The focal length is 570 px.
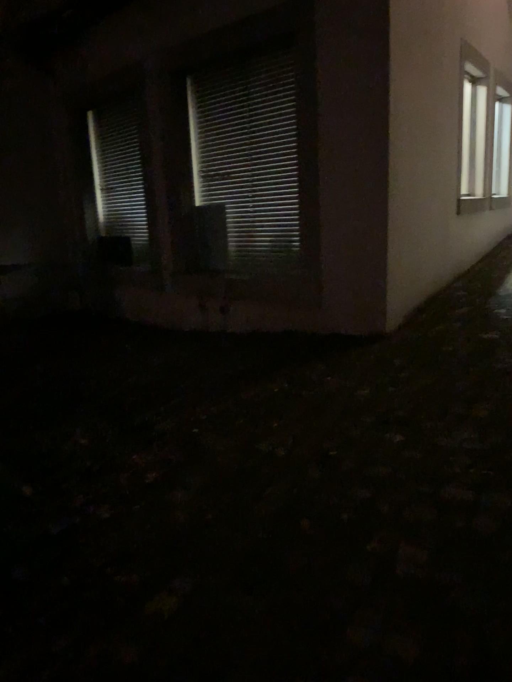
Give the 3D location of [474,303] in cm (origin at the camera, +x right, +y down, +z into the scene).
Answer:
(166, -23, 427)

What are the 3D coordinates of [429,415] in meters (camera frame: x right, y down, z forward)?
(0.81, 0.38, 2.63)

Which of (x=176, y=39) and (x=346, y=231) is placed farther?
(x=176, y=39)

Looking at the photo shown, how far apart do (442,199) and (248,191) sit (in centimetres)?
162

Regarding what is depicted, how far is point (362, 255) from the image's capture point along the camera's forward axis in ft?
12.4

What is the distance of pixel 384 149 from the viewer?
3557mm

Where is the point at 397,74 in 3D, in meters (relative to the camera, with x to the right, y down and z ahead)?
(0.93, -1.69, 3.68)

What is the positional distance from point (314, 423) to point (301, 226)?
1.88m

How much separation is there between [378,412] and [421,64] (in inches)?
107

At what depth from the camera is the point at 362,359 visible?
3447mm

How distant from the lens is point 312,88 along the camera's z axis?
3.79 metres

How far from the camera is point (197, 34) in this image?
4.39 meters

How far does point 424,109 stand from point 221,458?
3.10 m

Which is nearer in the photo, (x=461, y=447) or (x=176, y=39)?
(x=461, y=447)

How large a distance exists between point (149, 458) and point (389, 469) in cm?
108

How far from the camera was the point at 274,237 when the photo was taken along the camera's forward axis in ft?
15.0

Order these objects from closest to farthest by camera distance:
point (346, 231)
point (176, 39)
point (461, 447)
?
point (461, 447), point (346, 231), point (176, 39)

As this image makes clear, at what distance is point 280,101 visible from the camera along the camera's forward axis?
429 centimetres

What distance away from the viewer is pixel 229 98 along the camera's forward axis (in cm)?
468

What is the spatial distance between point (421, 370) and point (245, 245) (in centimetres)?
228

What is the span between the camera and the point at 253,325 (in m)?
4.53

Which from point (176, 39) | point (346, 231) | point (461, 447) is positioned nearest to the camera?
point (461, 447)
